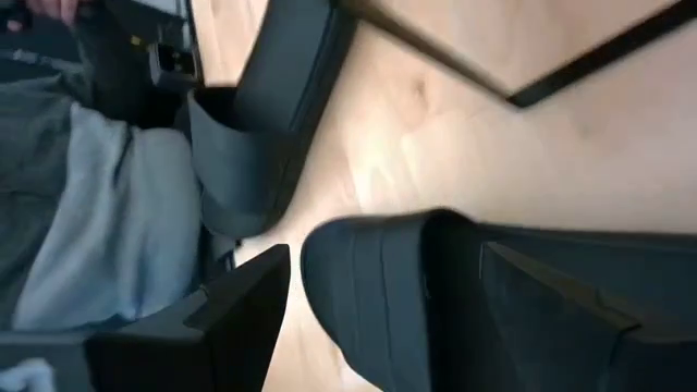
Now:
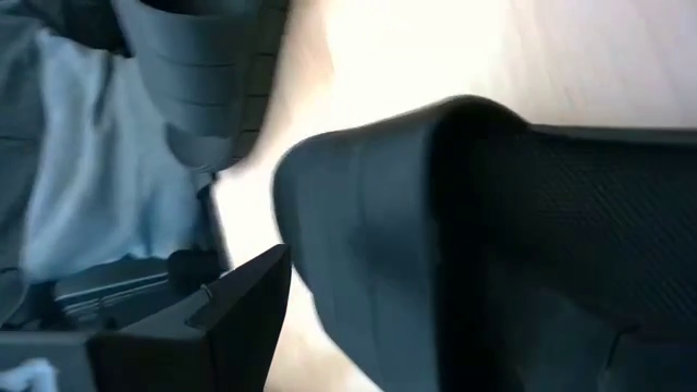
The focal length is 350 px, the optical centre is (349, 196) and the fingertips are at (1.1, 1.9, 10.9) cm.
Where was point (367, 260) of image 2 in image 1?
[385, 311]
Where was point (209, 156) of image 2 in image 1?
[242, 227]
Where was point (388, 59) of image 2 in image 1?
[387, 169]
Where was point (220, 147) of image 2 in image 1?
[254, 222]
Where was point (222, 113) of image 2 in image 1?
[261, 198]
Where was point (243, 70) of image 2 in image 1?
[282, 170]
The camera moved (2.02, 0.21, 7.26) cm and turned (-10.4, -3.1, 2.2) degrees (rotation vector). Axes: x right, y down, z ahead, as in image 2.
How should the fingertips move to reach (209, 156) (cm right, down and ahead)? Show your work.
In image 1: (242, 227)
Lens distortion: small
Corrected for the turn = (242, 227) rotated by (10.4, 3.1, -2.2) degrees = (263, 167)
Disparity in x = 263 - 209 = 54 px
Pixels from centre = 263 - 349 = -86 px
Depth = (focal length · move right - pixels from centre · move ahead) / disparity = (350 · 2.02 - (-86) · 7.26) / 54 = (707 - (-624.36)) / 54 = 1331.36 / 54 = 24.7 cm
Right of the camera = (x - centre x) · depth / focal length = (209 - 349) · 24.7 / 350 = -9.9 cm
Down from the camera = (y - centre y) · depth / focal length = (156 - 196) · 24.7 / 350 = -2.8 cm
Offset = (right, down, depth) - fingertips = (-9.9, -2.8, 24.7) - (1.1, 1.9, 10.9) = (-11.0, -4.7, 13.8) cm
Between the fingers? no
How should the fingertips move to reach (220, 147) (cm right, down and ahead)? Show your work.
In image 1: (254, 222)
Lens distortion: small
Corrected for the turn = (254, 222) rotated by (10.4, 3.1, -2.2) degrees = (274, 162)
Disparity in x = 274 - 220 = 54 px
Pixels from centre = 274 - 349 = -75 px
Depth = (focal length · move right - pixels from centre · move ahead) / disparity = (350 · 2.02 - (-75) · 7.26) / 54 = (707 - (-544.5)) / 54 = 1251.5 / 54 = 23.2 cm
Right of the camera = (x - centre x) · depth / focal length = (220 - 349) · 23.2 / 350 = -8.6 cm
Down from the camera = (y - centre y) · depth / focal length = (147 - 196) · 23.2 / 350 = -3.2 cm
Offset = (right, down, depth) - fingertips = (-8.6, -3.2, 23.2) - (1.1, 1.9, 10.9) = (-9.7, -5.1, 12.3) cm
Between the fingers? no
